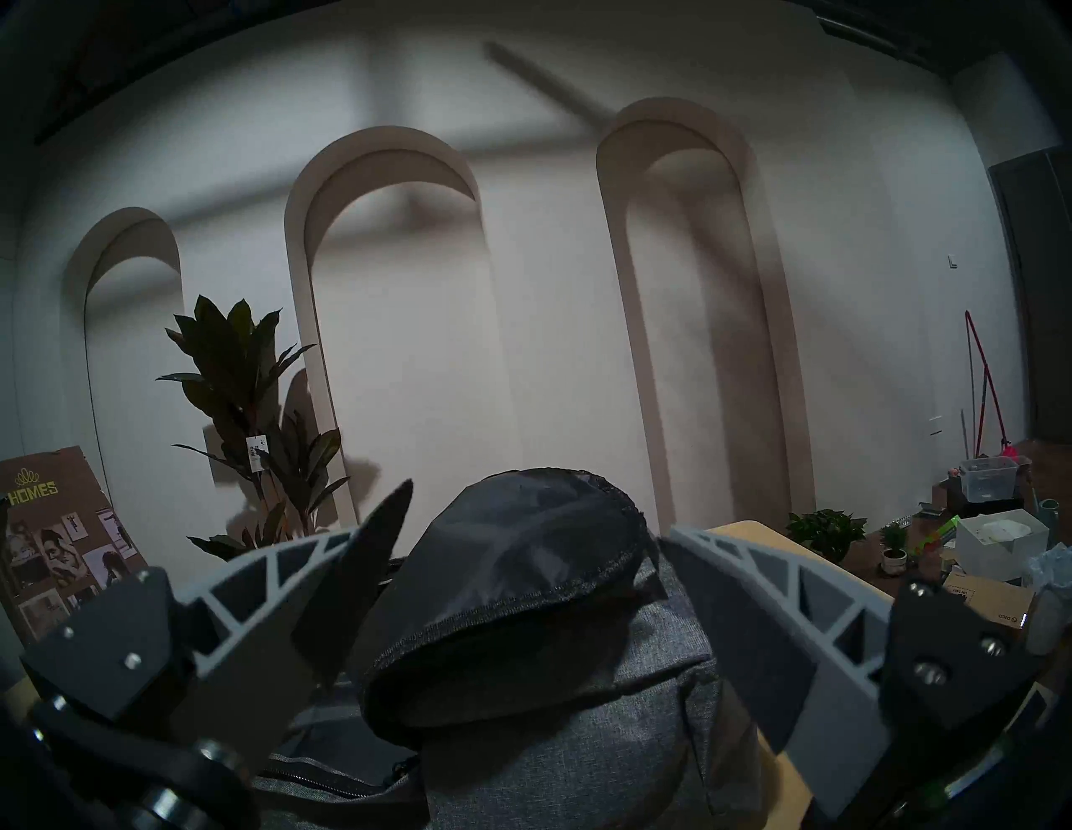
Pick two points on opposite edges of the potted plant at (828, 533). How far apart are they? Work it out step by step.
Actual span ≈ 26.8 cm
Edges: (789, 521), (852, 541)
Span in pixels = sqrt((852 - 789)^2 + (541 - 521)^2) = 66 px
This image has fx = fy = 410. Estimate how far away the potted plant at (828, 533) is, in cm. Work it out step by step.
Distance from the camera = focal length * actual span / span in pixels = 410 * 26.8 / 66 = 166.5 cm
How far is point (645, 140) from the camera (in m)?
1.799
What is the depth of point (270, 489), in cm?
146.5
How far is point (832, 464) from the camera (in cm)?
176.6
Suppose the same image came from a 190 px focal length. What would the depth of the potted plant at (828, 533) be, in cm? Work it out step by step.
Distance from the camera = focal length * actual span / span in pixels = 190 * 26.8 / 66 = 77.2 cm
